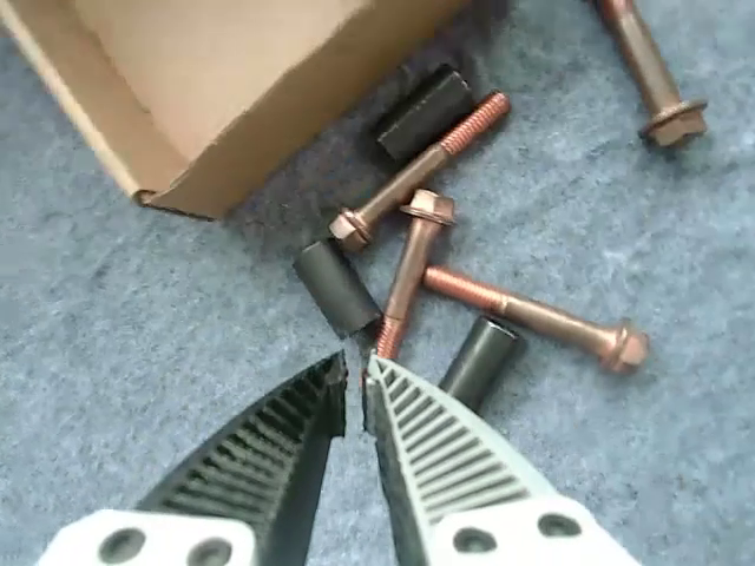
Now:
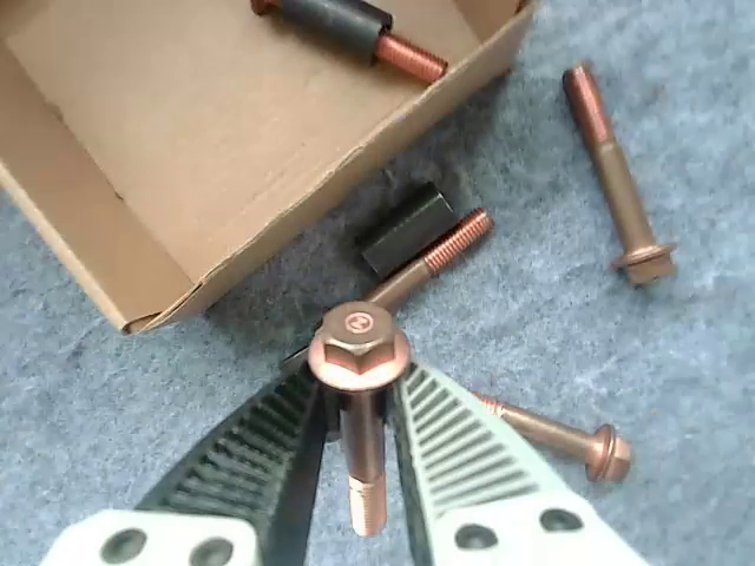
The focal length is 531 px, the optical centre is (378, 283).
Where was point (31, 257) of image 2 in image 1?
[61, 180]
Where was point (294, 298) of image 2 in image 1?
[310, 200]
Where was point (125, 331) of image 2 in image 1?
[136, 198]
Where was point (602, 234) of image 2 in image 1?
[627, 107]
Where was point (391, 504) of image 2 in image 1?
hidden
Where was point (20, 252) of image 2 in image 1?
[52, 176]
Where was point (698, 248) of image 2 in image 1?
[735, 115]
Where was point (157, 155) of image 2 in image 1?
[178, 70]
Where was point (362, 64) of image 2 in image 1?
out of view
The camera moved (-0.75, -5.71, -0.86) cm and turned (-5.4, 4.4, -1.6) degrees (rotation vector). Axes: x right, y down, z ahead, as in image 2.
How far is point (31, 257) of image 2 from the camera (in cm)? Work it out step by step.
Match in image 1: (61, 180)
Lens distortion: small
Corrected for the turn = (61, 180) rotated by (5.4, -4.4, 1.6) degrees = (-2, 110)
Disparity in y = 110 − 257 = -147 px
Pixels from centre = 110 − 283 = -173 px
Depth = (focal length × move down − pixels from centre × move ahead) ÷ disparity = (531 × (-5.71) − (-173) × (-0.86)) ÷ (-147) = (-3032.01 − 148.78) ÷ (-147) = -3180.79 ÷ (-147) = 21.6 cm
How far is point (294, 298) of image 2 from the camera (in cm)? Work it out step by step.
Match in image 1: (310, 200)
Lens distortion: small
Corrected for the turn = (310, 200) rotated by (5.4, -4.4, 1.6) degrees = (269, 144)
Disparity in y = 144 − 298 = -154 px
Pixels from centre = 144 − 283 = -139 px
Depth = (focal length × move down − pixels from centre × move ahead) ÷ disparity = (531 × (-5.71) − (-139) × (-0.86)) ÷ (-154) = (-3032.01 − 119.54) ÷ (-154) = -3151.55 ÷ (-154) = 20.5 cm
